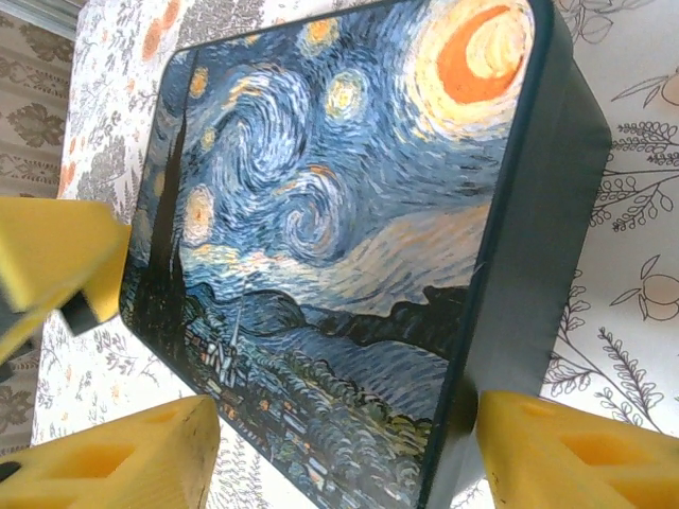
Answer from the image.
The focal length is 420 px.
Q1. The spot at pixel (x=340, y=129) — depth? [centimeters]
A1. around 10.9 centimetres

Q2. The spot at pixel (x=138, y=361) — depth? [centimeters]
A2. around 34.8 centimetres

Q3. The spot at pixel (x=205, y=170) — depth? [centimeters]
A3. around 15.4 centimetres

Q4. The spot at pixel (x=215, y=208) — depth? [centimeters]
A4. around 14.6 centimetres

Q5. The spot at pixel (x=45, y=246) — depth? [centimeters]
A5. around 11.9 centimetres

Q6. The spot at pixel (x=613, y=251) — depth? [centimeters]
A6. around 12.9 centimetres

